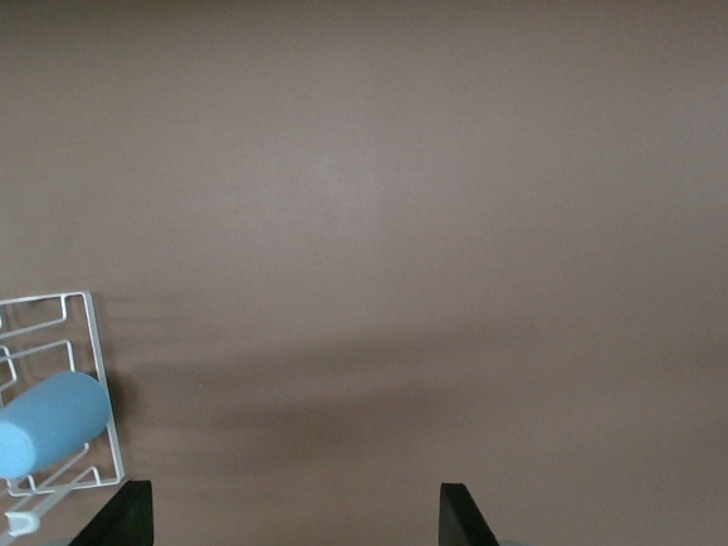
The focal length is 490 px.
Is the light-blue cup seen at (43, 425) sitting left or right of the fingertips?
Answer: left
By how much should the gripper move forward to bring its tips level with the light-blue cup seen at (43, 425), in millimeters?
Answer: approximately 273 mm
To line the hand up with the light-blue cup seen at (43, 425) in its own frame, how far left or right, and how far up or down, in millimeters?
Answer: left: 252 mm, then down: 70 mm
